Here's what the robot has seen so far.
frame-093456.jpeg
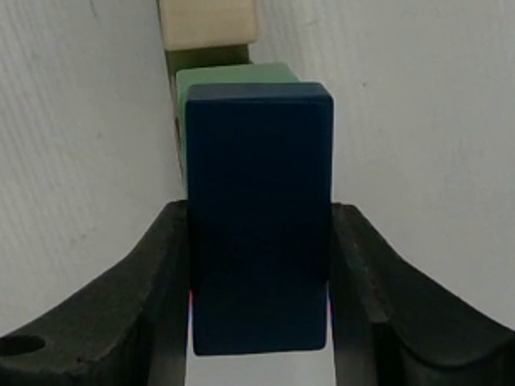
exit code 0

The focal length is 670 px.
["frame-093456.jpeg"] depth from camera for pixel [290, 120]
124 mm
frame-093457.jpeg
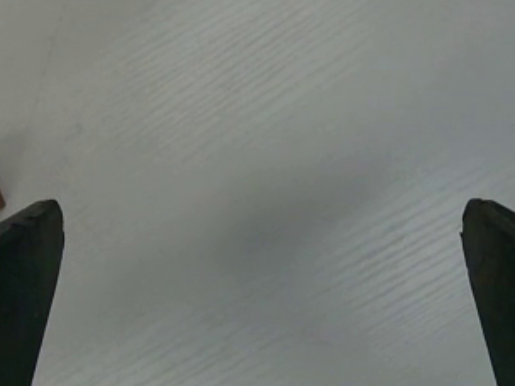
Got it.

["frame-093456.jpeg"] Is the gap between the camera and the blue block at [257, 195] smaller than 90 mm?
no
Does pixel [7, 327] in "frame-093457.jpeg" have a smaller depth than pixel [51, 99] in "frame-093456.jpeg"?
yes
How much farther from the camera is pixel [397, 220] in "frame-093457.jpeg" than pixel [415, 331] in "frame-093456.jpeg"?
199 mm
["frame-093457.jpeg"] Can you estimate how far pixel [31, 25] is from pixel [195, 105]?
78 mm
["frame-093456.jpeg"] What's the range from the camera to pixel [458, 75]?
272 mm
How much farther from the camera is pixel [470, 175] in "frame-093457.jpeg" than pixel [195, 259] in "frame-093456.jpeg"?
153 mm
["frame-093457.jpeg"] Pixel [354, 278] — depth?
280 mm
